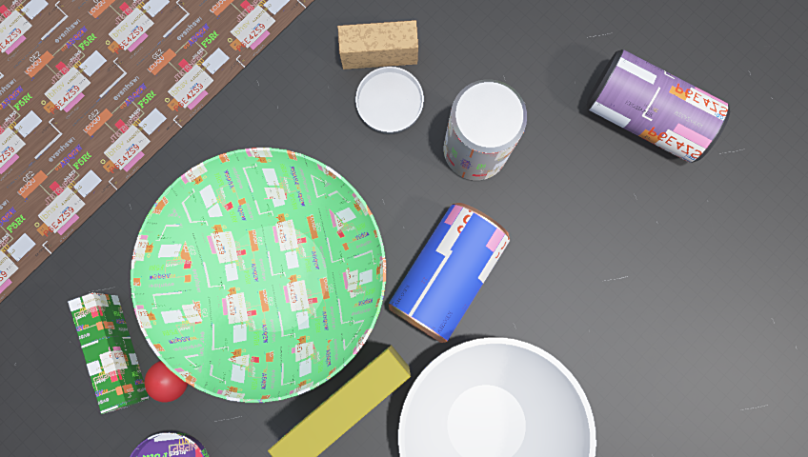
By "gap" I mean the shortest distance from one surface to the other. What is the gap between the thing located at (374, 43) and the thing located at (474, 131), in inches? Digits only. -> 3.0
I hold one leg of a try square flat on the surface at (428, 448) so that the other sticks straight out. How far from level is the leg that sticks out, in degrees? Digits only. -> 38
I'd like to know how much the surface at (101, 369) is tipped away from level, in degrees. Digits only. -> 0
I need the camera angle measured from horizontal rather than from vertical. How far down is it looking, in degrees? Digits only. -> 82
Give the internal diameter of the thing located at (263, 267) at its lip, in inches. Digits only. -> 8.8
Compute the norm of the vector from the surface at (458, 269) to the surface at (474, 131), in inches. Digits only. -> 5.0
